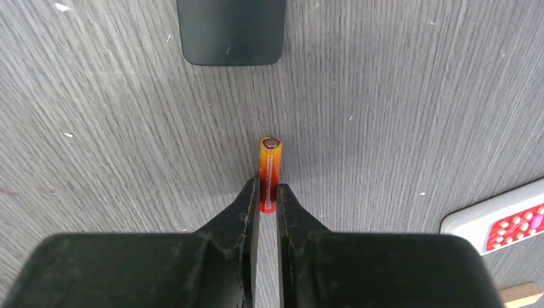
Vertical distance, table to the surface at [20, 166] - 0 centimeters
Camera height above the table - 12 centimeters
